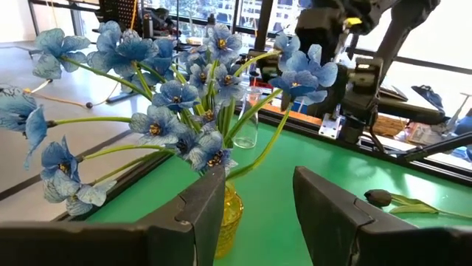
Suppose the blue flower stem near (148, 69) got nudged directly toward the vase near (233, 202). Would it move to the right or left in the image?
right
Gripper's leading side when heading for the blue flower stem near (148, 69), camera view: right or left?
left
If the two were slid sideways, each keeping its distance from the camera, until they overlapped in the picture, which of the blue flower stem near (148, 69) or the vase near (233, 202) would be partly hidden?
the vase
If your eyes travel down the frame, which of the blue flower stem near (148, 69) or the vase near (233, 202) is the final one they meet?
the vase
